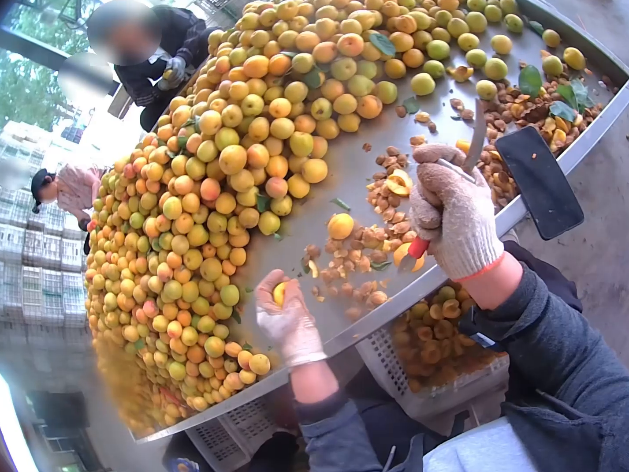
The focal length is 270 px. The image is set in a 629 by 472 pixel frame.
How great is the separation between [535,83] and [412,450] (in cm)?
64.9

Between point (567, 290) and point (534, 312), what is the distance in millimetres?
174

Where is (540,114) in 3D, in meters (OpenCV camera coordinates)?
(0.362, -0.207, 0.297)

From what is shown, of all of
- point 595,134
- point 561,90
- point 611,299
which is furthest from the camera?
point 611,299

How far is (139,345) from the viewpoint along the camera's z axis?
0.612 m

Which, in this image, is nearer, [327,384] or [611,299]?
[327,384]

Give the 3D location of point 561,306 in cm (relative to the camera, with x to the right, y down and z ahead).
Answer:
(25.4, 7.6, 18.8)

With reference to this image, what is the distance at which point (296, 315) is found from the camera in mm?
316

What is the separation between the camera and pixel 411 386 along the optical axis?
585 mm

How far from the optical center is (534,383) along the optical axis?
7.65 inches

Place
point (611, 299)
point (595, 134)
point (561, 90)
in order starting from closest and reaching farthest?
point (595, 134) < point (561, 90) < point (611, 299)

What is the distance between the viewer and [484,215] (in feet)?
0.652

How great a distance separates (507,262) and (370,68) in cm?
43.4

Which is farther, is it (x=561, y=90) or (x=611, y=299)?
(x=611, y=299)

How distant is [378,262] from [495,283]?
0.236 meters

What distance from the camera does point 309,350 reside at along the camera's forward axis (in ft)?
1.008

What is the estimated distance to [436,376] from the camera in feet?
1.828

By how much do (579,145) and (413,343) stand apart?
600 mm

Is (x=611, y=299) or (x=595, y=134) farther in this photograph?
(x=611, y=299)

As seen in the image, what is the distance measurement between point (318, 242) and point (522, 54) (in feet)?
1.990

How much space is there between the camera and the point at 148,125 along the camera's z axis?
92.4 cm

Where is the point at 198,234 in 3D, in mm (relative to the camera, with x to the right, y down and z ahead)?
(-246, -4, 538)

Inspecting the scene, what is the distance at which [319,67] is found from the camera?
43.3 cm
